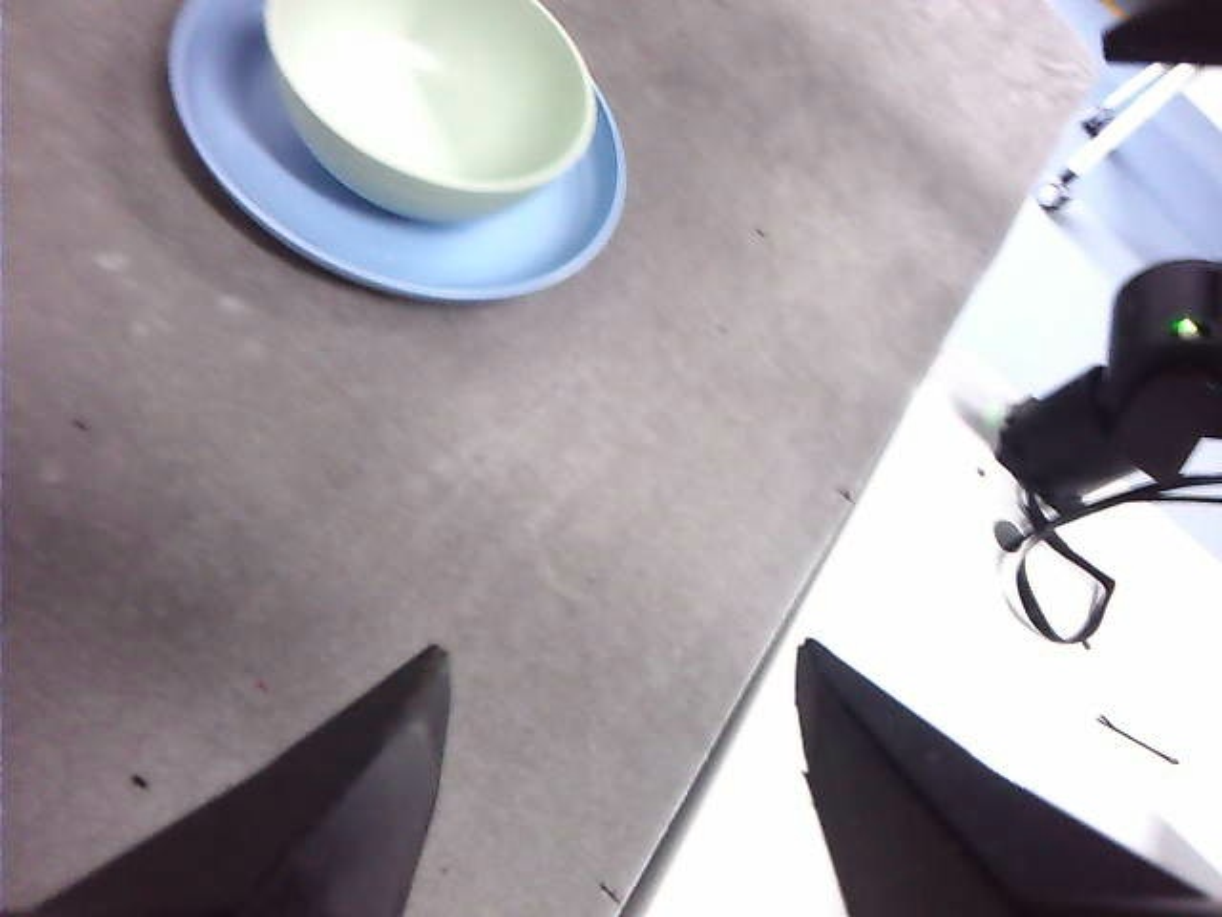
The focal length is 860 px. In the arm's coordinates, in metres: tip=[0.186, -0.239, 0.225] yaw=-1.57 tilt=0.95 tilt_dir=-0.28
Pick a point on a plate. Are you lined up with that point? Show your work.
Plate: pixel (499, 258)
Spot straight below the gripper: (402, 848)
Offset right in the picture: about 0.008 m
Offset up in the picture: about 0.246 m
Picture right, in the arm's axes = (cos(yaw), sin(yaw)) = (cos(-1.57), sin(-1.57)) = (0.001, -1.000)
Picture up, in the arm's axes = (-sin(yaw), cos(yaw)) = (1.000, 0.001)
Move = offset right * picture right + offset up * picture up = 0.008 * (0.001, -1.000) + 0.246 * (1.000, 0.001) = (0.246, -0.008) m
New position = tip + move = (0.186, -0.239) + (0.246, -0.008) = (0.432, -0.247) m
Length of the move = sqrt(0.246^2 + (-0.008)^2) = 0.246 m
Lined up (within 0.02 m)? 0.246 >= 0.02, so no
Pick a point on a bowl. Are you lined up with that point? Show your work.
Bowl: pixel (430, 100)
Spot straight below the gripper: (402, 848)
Offset right in the picture: about -0.034 m (measured in the arm's xy plane; from this camera angle, the point appears right of the landing spot)
Offset up in the picture: about 0.329 m
Picture right, in the arm's axes = (cos(yaw), sin(yaw)) = (cos(-1.57), sin(-1.57)) = (0.001, -1.000)
Picture up, in the arm's axes = (-sin(yaw), cos(yaw)) = (1.000, 0.001)
Move = offset right * picture right + offset up * picture up = -0.034 * (0.001, -1.000) + 0.329 * (1.000, 0.001) = (0.329, 0.034) m
New position = tip + move = (0.186, -0.239) + (0.329, 0.034) = (0.515, -0.205) m
Length of the move = sqrt(0.329^2 + 0.034^2) = 0.331 m
Lined up (within 0.02 m)? 0.331 >= 0.02, so no
